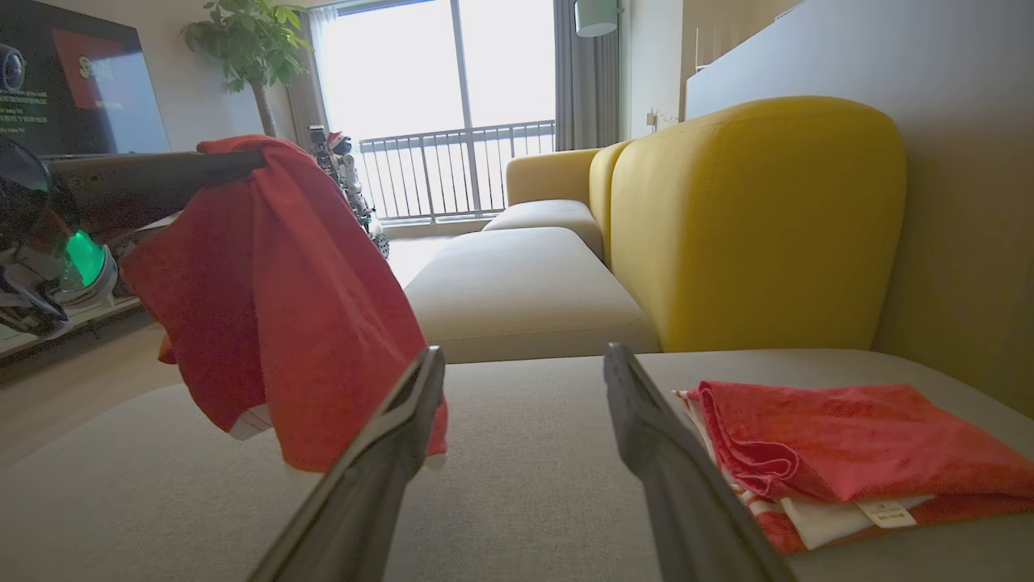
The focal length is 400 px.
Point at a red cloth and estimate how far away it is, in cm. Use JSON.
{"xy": [263, 281], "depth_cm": 19.1}
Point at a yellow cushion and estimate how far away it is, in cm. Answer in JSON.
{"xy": [759, 191], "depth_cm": 55.3}
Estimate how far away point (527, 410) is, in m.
0.39
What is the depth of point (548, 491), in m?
0.29
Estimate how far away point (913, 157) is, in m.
0.52
